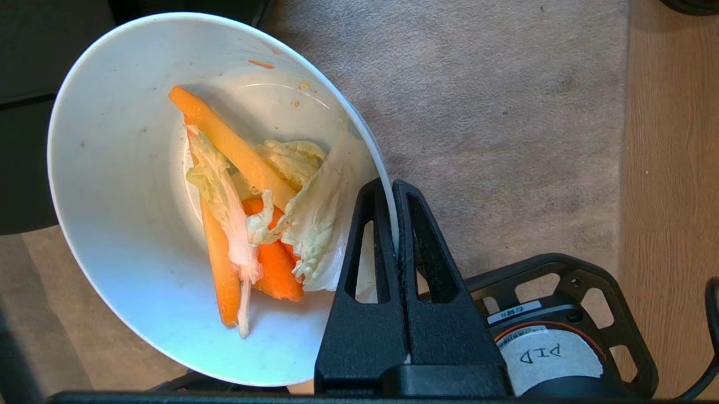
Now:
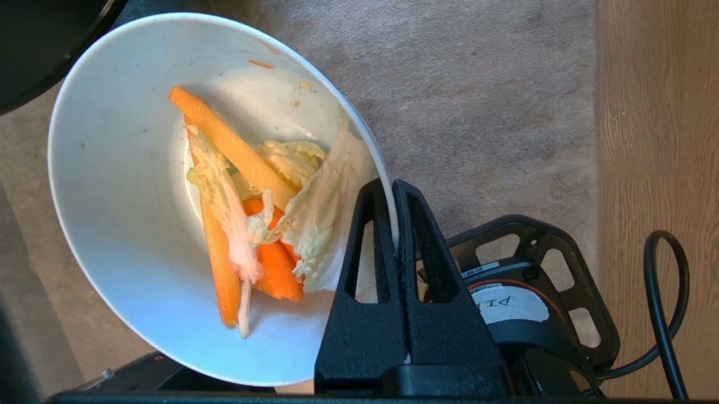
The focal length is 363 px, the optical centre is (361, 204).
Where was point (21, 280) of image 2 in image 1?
[37, 319]
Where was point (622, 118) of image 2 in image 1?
[645, 176]
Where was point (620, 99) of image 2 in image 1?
[645, 159]
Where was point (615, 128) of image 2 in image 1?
[638, 185]
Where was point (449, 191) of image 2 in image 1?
[476, 241]
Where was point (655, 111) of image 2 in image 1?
[677, 171]
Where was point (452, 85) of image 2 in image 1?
[482, 142]
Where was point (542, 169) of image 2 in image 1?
[567, 222]
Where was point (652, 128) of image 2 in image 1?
[673, 186]
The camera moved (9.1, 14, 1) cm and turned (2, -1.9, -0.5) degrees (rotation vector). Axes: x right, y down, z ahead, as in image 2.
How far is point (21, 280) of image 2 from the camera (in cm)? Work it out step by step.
In image 1: (37, 319)
Lens distortion: small
Without the rotation = (37, 319) rotated by (-2, 1.9, 0.5) degrees = (53, 327)
Shift in y = 327 − 280 = 47 px
Pixels from centre = 327 − 204 = 123 px
Depth = (focal length × move down − pixels from centre × move ahead) ÷ shift = (363 × 14 − 123 × 1) ÷ 47 = (5082 − 123) ÷ 47 = 4959 ÷ 47 = 105.5 cm
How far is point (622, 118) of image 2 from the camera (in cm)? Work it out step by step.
In image 1: (645, 176)
Lens distortion: small
Without the rotation = (645, 176) rotated by (-2, 1.9, 0.5) degrees = (665, 191)
Shift in y = 191 − 118 = 73 px
Pixels from centre = 191 − 204 = -13 px
Depth = (focal length × move down − pixels from centre × move ahead) ÷ shift = (363 × 14 − (-13) × 1) ÷ 73 = (5082 − (-13)) ÷ 73 = 5095 ÷ 73 = 69.8 cm
